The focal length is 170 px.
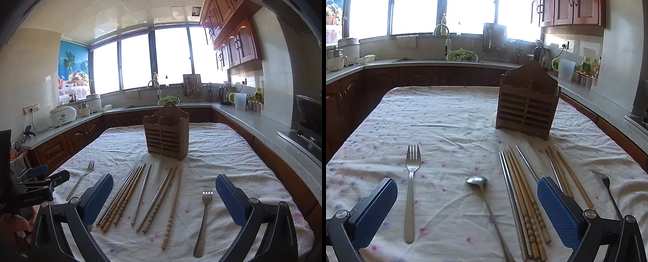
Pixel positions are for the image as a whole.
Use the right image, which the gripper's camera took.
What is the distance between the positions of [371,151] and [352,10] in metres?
2.437

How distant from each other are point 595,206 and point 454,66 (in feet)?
4.361

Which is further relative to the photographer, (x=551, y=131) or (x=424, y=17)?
(x=424, y=17)

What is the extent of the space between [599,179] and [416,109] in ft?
1.740

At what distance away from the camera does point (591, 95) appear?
83.0 centimetres

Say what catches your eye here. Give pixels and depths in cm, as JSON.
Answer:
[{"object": "fork", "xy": [411, 191], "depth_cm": 22.4}, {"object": "desk", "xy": [446, 119], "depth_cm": 45.3}, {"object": "spoon", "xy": [477, 180], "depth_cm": 26.4}]

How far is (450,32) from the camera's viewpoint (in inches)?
66.41

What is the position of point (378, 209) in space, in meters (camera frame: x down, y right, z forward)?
(0.045, -0.059, 0.073)

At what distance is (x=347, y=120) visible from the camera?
96.5cm

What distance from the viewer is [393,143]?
0.321 m

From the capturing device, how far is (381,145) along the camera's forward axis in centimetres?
30.6

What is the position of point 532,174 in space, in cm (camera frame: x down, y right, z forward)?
(7.9, 8.5, 29.9)

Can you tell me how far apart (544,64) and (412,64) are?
1170 mm

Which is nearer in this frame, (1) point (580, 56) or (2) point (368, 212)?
(2) point (368, 212)

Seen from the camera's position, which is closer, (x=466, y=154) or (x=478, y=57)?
(x=466, y=154)

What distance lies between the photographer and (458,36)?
1.653m

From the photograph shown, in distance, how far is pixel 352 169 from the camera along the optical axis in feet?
0.744

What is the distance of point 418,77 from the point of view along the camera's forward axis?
1280 mm
